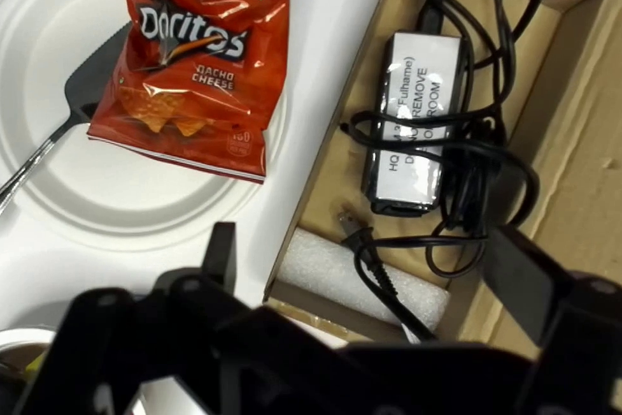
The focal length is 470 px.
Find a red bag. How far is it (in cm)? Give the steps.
Location: (188, 103)
Opposite edges: (125, 45), (285, 76)
Size in the image = √((285 - 125)² + (76 - 45)²) = 163 px
Actual size ≈ 10.6 cm
Distance from the camera = focal length × actual size / size in the image = 470 × 10.6 / 163 = 30.6 cm
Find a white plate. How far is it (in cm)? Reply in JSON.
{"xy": [125, 202], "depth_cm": 34.9}
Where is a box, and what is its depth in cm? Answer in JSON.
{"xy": [589, 117], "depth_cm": 27.9}
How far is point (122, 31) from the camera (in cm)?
34.0
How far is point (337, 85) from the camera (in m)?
0.337
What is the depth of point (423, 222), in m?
0.332
